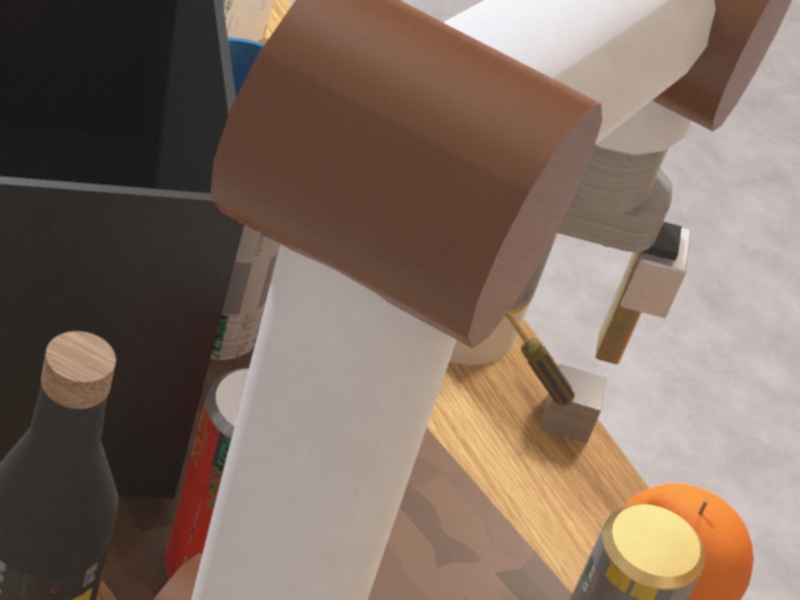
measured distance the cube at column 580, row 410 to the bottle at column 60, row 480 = 0.41 m.
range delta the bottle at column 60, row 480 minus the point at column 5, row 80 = -0.39 m.
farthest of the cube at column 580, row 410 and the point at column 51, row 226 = The cube at column 580, row 410.
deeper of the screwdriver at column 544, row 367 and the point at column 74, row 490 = The screwdriver at column 544, row 367.
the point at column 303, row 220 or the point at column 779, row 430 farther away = The point at column 779, row 430.
